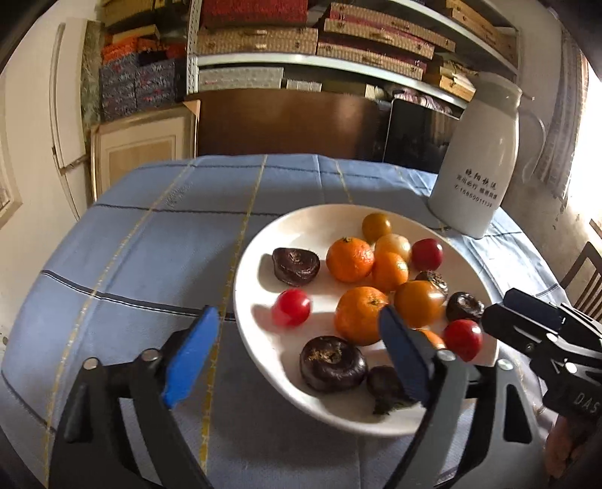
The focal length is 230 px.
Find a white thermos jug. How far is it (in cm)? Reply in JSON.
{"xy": [479, 160], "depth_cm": 26.2}
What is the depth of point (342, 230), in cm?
27.3
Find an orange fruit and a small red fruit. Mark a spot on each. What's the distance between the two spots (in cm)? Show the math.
Orange fruit: pixel (350, 257), depth ≈ 19.8 cm
Small red fruit: pixel (291, 308), depth ≈ 16.3 cm
Gap across the image ≈ 6.1 cm
Depth gap = 19.8 - 16.3 = 3.5 cm
Total distance = √(gap across the image² + depth gap²) = √(6.1² + 3.5²) = 7.0 cm
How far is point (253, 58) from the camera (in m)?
0.733
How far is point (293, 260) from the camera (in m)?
0.205
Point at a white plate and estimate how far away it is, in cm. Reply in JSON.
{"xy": [274, 348], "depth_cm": 15.3}
